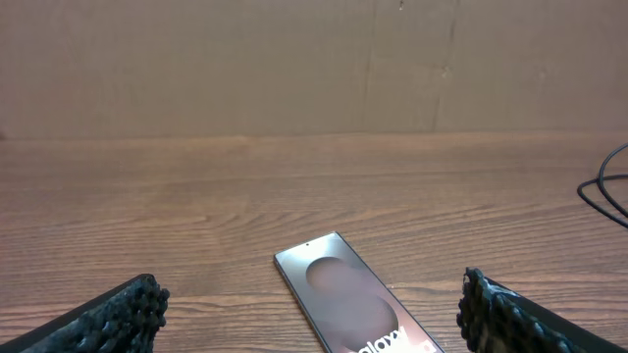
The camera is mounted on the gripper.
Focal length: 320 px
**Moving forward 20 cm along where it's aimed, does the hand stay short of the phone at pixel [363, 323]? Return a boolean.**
False

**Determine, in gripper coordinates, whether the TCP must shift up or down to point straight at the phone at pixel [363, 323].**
Down

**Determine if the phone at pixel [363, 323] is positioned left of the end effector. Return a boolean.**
False

